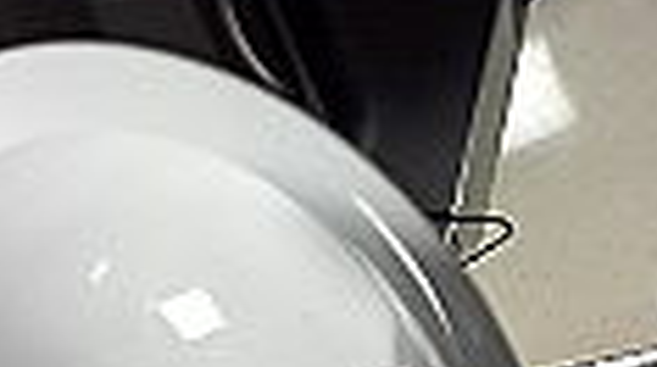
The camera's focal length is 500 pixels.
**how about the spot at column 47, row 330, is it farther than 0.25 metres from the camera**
No

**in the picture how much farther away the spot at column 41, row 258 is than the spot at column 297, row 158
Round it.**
0.04 metres

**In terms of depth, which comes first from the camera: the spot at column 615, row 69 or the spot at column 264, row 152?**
The spot at column 264, row 152

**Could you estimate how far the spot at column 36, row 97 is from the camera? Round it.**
0.13 metres

